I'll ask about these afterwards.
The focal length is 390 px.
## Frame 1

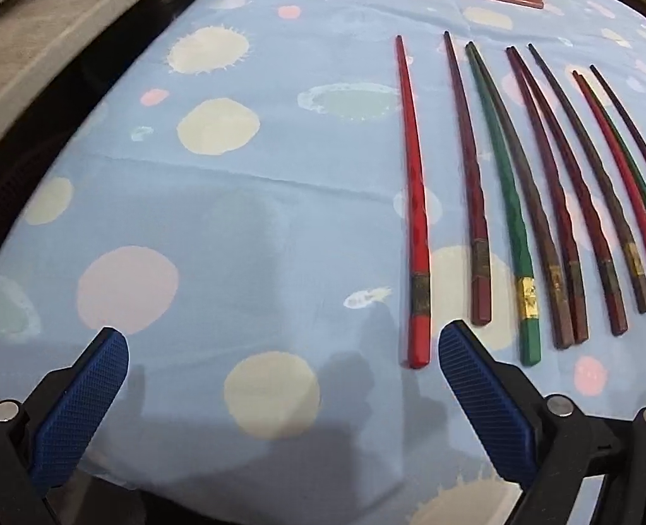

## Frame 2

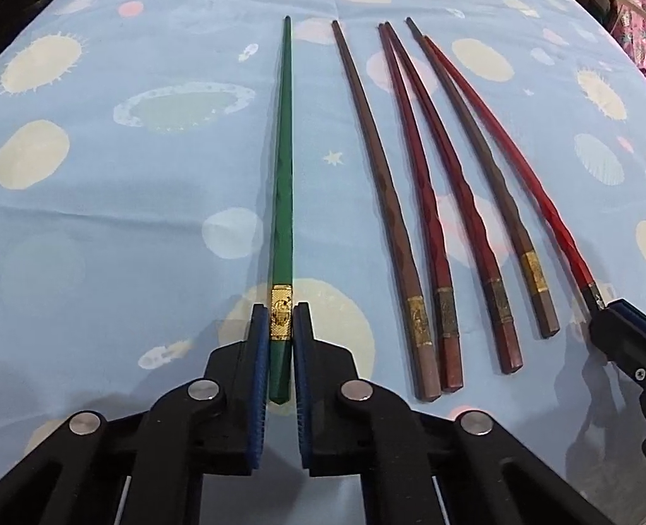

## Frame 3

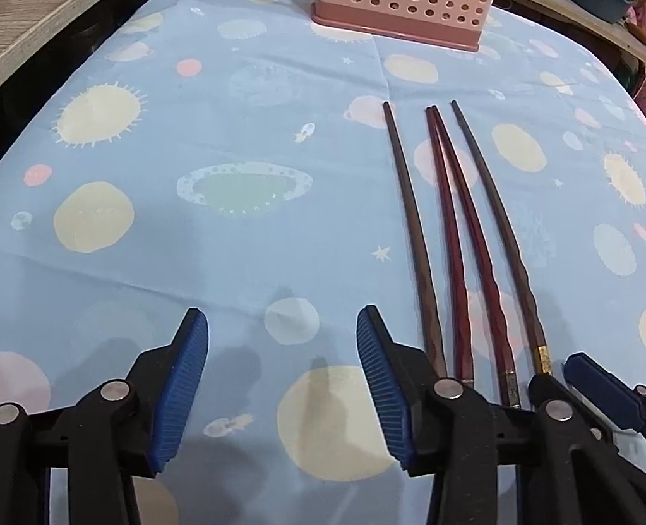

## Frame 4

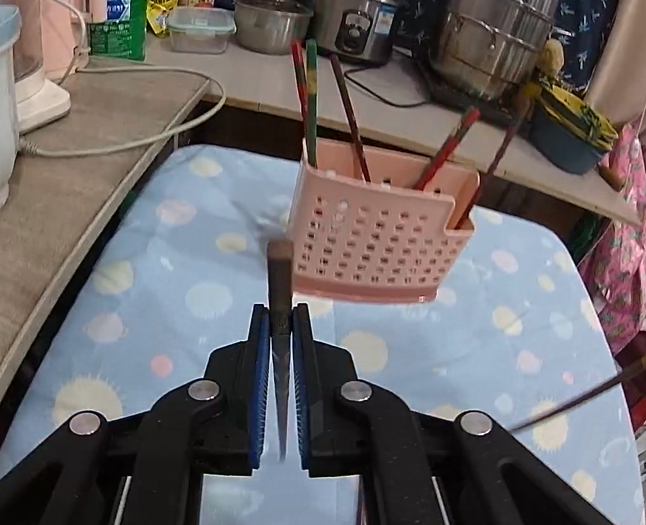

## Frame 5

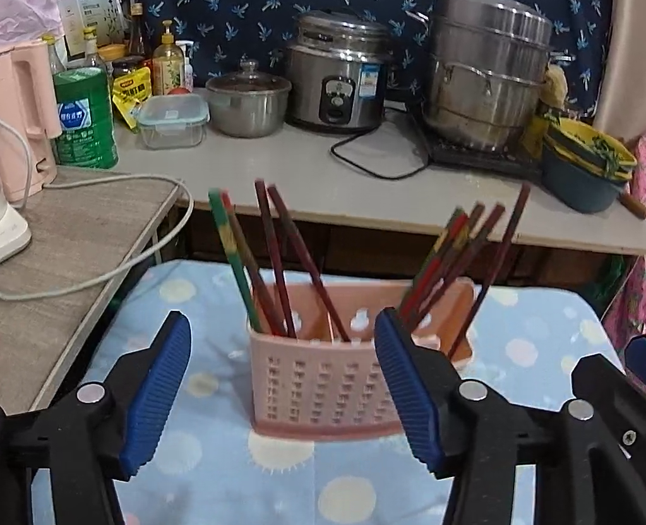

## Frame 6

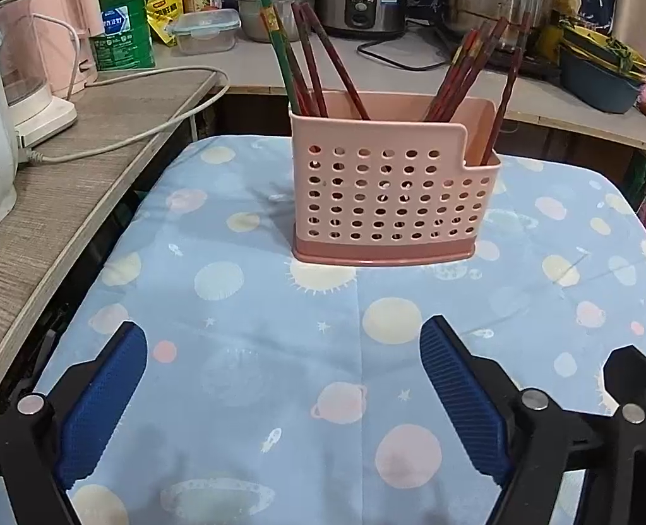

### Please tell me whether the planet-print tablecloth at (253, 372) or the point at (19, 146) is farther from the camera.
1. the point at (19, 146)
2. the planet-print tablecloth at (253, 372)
1.

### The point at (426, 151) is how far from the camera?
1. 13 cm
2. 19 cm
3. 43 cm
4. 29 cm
4.

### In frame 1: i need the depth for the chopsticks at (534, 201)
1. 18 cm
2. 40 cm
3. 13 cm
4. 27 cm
1.

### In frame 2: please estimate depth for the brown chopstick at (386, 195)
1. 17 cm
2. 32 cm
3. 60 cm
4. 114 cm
1.

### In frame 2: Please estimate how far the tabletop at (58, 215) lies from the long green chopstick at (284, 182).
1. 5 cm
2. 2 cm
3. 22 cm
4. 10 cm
4.

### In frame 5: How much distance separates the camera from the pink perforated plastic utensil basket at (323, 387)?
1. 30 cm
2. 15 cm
1.

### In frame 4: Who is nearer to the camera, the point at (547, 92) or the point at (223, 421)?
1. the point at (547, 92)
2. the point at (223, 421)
2.

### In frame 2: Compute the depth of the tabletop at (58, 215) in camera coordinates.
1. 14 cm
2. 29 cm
1.

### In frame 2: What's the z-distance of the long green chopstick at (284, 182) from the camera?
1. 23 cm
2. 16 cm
2.

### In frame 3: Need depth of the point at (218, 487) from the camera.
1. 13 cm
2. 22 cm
1.

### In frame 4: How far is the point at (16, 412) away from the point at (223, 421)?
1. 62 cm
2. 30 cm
2.

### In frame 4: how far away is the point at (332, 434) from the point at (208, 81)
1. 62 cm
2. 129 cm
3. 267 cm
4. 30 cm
1.

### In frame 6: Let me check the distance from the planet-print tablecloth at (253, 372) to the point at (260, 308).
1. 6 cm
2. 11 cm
1.

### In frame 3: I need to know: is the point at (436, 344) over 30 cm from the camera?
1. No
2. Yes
1.

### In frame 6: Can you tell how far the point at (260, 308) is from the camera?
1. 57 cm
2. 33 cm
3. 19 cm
2.

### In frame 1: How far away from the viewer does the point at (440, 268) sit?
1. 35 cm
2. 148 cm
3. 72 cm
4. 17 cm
4.

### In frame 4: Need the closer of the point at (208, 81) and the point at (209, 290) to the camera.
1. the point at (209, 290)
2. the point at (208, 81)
1.

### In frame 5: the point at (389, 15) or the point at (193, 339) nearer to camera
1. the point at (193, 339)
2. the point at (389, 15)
1.

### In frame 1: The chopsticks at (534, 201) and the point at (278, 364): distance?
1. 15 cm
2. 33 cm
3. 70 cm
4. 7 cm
1.

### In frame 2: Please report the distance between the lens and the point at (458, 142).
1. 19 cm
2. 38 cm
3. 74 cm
1.

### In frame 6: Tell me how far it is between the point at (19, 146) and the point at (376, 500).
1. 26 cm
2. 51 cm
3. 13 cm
2.

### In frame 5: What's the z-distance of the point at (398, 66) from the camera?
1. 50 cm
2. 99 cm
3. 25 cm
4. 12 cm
2.

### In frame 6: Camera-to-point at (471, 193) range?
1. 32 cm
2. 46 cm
1.

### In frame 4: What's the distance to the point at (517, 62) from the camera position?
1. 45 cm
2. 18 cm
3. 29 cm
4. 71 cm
4.

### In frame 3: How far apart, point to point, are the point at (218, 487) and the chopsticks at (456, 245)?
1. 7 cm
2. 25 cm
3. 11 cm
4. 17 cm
4.

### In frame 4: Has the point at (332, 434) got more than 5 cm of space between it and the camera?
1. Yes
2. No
1.

